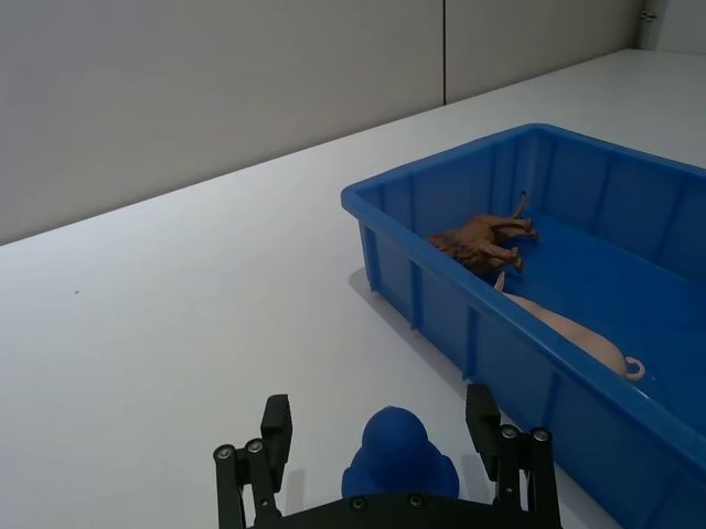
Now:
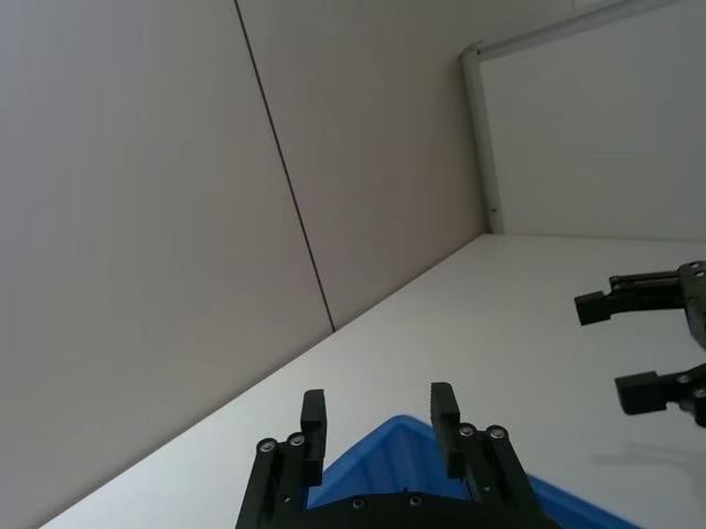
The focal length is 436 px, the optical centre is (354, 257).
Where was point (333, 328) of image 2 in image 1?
[444, 102]
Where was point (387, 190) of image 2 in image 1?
out of view
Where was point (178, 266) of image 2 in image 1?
out of view
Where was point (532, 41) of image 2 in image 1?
out of view
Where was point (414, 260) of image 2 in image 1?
[543, 55]
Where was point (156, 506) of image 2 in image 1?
[272, 188]
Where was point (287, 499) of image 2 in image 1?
on the gripper
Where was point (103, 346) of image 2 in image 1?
[236, 35]
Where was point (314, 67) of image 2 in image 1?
out of view
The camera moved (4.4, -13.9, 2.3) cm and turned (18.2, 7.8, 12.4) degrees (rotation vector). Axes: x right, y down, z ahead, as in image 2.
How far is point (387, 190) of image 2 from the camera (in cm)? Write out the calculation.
Match in image 1: out of view, so can't triangulate
Estimated depth: about 70.9 cm
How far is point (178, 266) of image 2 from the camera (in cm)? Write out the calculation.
Match in image 1: out of view, so can't triangulate
Estimated depth: about 49.9 cm
